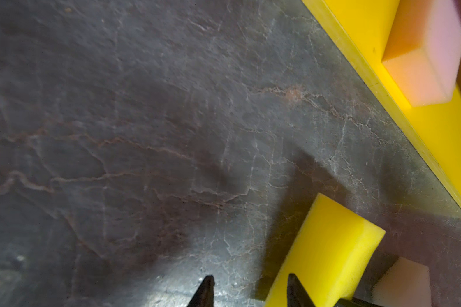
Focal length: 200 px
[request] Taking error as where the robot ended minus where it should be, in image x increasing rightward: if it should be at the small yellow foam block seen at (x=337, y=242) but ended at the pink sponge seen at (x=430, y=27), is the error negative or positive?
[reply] positive
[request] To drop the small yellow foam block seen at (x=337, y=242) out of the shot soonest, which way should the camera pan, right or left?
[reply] left
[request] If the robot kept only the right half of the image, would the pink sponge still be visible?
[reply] yes
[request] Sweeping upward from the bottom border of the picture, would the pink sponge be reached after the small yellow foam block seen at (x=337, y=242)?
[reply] yes
